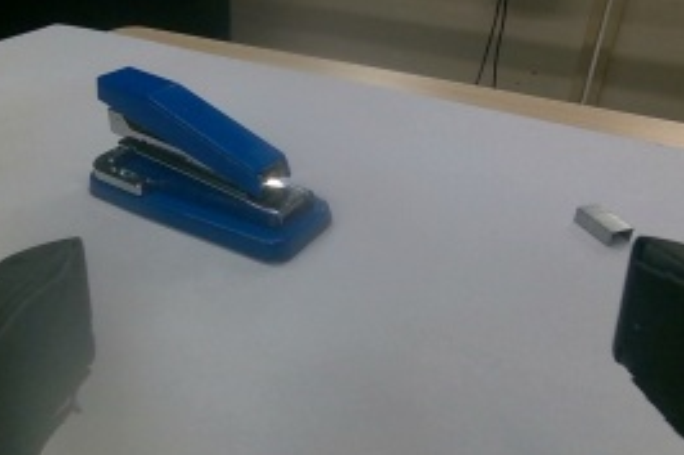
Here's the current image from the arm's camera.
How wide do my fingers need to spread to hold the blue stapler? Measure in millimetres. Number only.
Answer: 60
